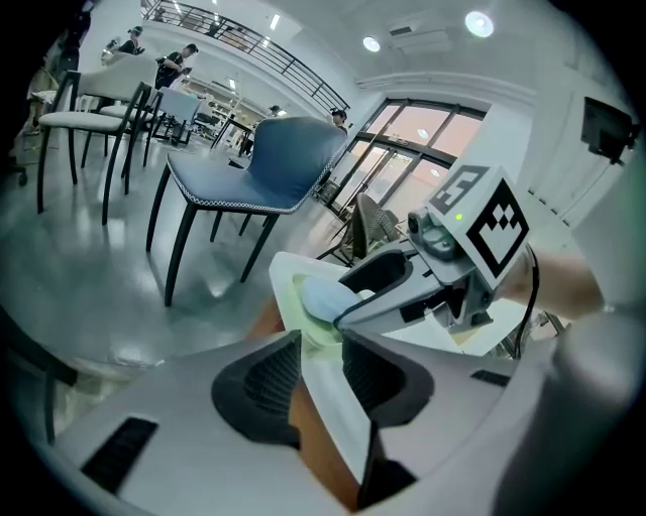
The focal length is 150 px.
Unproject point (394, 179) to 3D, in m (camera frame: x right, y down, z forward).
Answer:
(1.679, -1.753, 3.142)

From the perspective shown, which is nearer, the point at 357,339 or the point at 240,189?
the point at 357,339

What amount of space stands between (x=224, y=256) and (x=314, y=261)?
2.351 ft

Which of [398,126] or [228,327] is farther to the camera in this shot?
[398,126]

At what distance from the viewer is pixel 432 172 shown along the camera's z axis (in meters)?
2.509

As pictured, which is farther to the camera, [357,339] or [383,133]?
[383,133]

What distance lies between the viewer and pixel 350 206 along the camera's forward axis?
154.04 inches

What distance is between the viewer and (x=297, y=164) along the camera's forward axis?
551 millimetres

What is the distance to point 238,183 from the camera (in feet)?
1.455

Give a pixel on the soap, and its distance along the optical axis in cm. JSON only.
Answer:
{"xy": [321, 297], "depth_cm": 14.5}

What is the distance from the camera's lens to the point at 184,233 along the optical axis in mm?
298

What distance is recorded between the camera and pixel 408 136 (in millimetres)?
2928

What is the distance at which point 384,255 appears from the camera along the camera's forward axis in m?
0.175

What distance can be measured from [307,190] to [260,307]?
544 millimetres

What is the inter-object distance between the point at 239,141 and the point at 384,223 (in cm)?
447.9

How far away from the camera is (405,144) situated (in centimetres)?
292.6

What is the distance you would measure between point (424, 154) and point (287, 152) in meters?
3.597

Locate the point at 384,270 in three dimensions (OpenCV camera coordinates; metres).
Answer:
(0.077, 0.019, 0.181)
